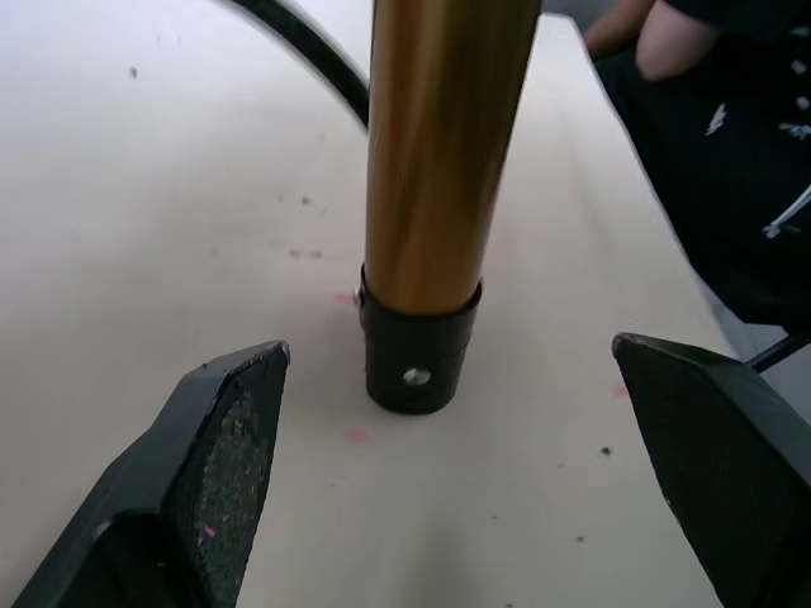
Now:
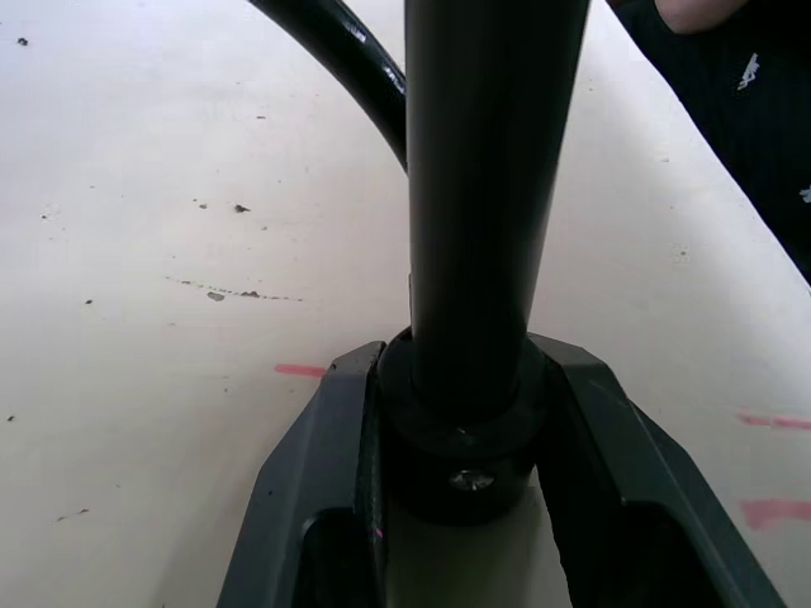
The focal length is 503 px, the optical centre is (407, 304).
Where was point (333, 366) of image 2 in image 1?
on the gripper
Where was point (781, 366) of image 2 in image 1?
hidden
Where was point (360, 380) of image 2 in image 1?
on the gripper
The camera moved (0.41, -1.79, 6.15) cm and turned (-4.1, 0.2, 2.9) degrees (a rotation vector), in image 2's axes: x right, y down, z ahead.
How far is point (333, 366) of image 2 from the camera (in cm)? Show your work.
In image 1: it moves with the camera, so can't triangulate
Depth by eye ≈ 8.0 cm
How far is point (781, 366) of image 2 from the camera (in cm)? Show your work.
In image 1: hidden, so can't triangulate
Depth by eye ≈ 11.8 cm
